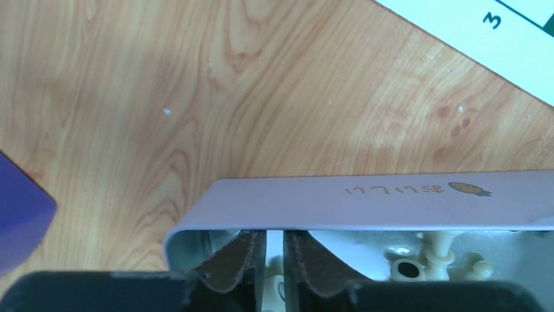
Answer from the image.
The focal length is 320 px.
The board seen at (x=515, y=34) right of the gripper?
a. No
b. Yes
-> b
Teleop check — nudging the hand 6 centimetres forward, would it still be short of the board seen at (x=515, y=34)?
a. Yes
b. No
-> b
